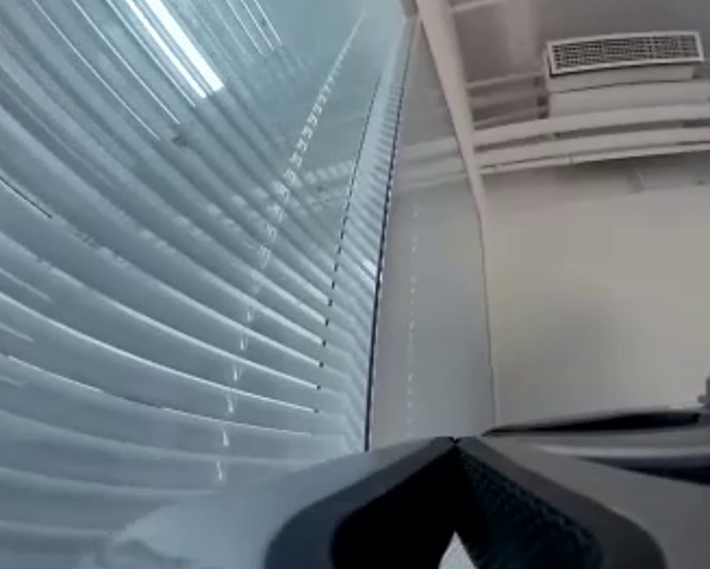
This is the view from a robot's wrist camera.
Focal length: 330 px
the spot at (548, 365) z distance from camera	141.6 centimeters
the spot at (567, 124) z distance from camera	132.9 centimeters
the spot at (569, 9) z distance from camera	122.3 centimeters
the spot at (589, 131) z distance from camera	135.5 centimeters
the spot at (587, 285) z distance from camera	146.0 centimeters
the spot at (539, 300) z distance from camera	155.8 centimeters
